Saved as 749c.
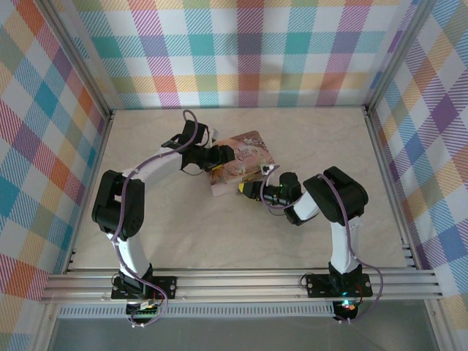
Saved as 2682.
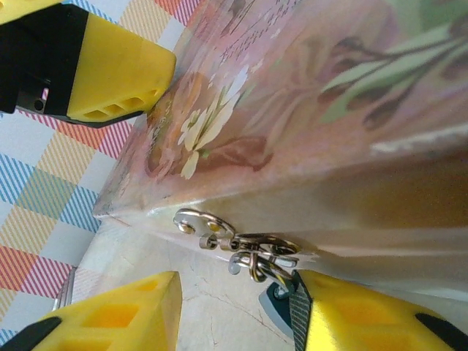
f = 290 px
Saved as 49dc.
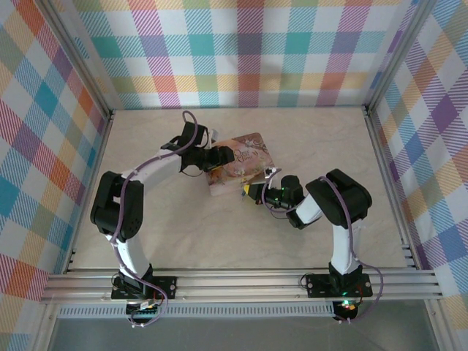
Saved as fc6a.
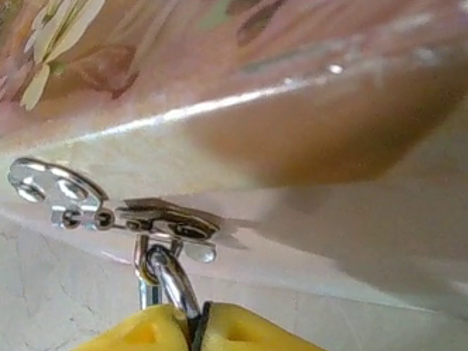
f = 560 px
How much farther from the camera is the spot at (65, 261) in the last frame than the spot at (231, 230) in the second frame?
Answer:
156 mm
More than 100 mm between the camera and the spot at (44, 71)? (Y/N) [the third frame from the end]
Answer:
Y
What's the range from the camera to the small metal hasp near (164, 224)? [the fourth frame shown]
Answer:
99 mm
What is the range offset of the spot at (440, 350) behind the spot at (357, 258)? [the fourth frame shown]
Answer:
22 mm
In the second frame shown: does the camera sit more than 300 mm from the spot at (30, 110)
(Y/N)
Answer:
N
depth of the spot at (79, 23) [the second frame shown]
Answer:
151 mm
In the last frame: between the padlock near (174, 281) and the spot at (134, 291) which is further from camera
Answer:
the spot at (134, 291)
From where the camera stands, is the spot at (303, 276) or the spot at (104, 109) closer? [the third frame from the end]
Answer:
the spot at (303, 276)
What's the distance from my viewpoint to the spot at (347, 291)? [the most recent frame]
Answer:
118 mm
